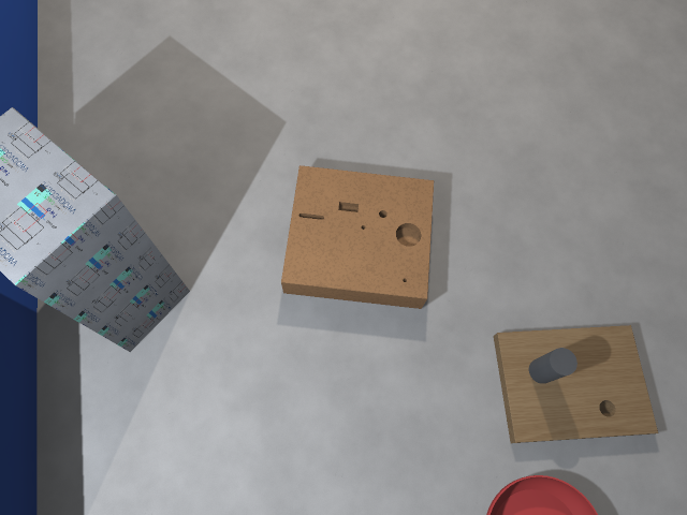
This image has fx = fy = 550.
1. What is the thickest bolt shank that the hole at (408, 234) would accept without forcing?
approx. 28 millimeters
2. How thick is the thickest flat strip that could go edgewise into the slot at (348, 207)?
approx. 11 millimeters
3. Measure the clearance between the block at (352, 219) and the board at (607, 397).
approx. 85 millimeters
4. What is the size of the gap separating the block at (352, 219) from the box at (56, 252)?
approx. 105 millimeters
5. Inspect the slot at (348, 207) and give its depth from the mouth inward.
approx. 8 millimeters
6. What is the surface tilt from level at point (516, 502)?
approx. 0°
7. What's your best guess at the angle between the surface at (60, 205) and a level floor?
approx. 0°
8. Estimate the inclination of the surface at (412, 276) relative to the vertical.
approx. 89°
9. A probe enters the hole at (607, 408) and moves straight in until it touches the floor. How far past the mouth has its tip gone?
approx. 12 millimeters
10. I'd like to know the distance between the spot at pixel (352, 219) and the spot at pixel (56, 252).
approx. 315 millimeters
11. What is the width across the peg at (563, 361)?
approx. 27 millimeters
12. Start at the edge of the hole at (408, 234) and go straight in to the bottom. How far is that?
approx. 13 millimeters
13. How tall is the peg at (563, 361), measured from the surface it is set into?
approx. 58 millimeters
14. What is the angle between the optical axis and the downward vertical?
approx. 21°
